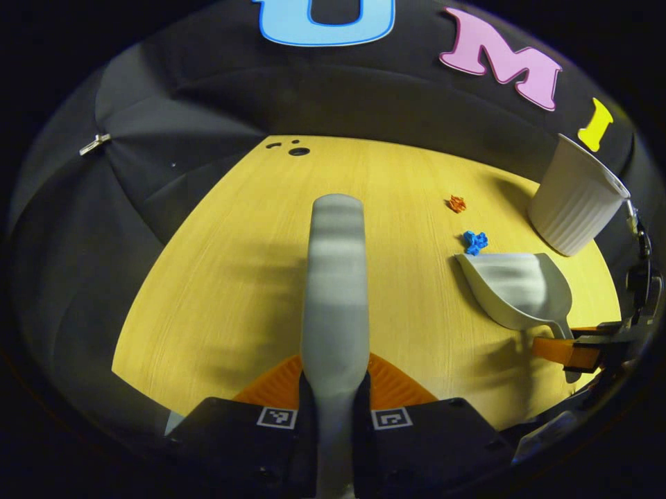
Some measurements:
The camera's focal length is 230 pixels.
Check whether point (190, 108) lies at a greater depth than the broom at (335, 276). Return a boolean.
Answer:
true
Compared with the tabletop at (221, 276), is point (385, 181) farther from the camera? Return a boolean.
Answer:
true
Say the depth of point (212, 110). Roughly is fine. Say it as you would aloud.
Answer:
eighteen inches
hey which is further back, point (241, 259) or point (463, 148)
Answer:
point (463, 148)
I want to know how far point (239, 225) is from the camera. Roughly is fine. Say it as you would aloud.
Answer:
thirteen inches
